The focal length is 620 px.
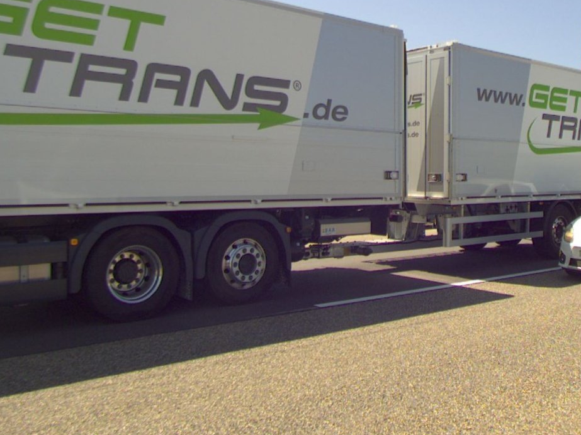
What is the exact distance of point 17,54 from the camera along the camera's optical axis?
613 cm

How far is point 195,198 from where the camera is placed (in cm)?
718

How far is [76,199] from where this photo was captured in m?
6.50

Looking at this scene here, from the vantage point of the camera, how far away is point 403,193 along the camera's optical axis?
902cm

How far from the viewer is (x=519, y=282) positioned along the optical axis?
29.2 ft

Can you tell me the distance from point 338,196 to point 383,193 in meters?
0.75

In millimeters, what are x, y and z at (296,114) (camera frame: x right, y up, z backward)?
(82, 1258, -7919)

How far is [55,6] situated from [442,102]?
577 centimetres

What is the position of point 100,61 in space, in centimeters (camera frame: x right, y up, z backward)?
(-191, 153, -655)

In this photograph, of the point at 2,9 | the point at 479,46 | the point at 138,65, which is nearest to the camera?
the point at 2,9

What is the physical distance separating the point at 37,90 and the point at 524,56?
7.95 metres

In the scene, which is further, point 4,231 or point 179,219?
point 179,219

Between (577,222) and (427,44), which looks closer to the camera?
(577,222)

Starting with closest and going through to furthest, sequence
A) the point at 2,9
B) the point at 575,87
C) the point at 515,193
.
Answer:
the point at 2,9 → the point at 515,193 → the point at 575,87

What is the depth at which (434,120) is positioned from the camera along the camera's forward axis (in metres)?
9.87

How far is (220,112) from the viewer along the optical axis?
7.44m

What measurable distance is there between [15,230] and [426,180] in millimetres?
6002

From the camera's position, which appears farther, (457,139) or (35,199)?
(457,139)

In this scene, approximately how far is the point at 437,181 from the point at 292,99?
3894mm

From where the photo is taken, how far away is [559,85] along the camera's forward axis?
11.3 m

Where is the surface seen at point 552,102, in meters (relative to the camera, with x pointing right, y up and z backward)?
(4.86, 2.03, -11.00)

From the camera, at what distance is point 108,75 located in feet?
21.7

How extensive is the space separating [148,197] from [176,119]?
89cm
